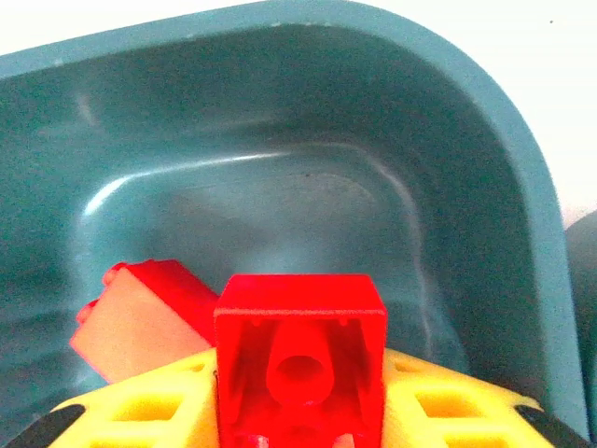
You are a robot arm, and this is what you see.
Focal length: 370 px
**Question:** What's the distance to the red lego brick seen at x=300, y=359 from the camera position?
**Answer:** approx. 73 mm

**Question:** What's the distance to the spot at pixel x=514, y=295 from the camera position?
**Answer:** approx. 72 mm

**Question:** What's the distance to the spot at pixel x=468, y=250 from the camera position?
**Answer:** approx. 94 mm

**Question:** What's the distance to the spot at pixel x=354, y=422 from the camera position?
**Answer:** approx. 72 mm

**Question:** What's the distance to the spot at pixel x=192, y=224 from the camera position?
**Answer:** approx. 141 mm

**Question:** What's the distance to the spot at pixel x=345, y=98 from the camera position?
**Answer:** approx. 95 mm

